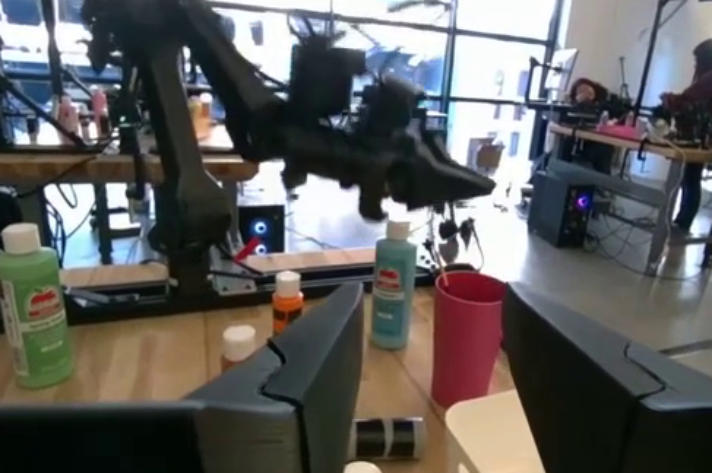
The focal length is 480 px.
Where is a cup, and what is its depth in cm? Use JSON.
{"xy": [453, 323], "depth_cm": 45.8}
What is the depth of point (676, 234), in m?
3.161
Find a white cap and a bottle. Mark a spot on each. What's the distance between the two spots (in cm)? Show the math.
White cap: pixel (22, 234), depth: about 43.6 cm
Bottle: pixel (25, 266), depth: about 43.4 cm
Offset in the image plane: about 3.0 cm
Depth offset = 43.6 - 43.4 = 0.2 cm
Distance = sqrt(offset in the image plane^2 + depth offset^2) = sqrt(3.0^2 + 0.2^2) = 3.0 cm
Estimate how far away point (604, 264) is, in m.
3.249
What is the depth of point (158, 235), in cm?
61.2
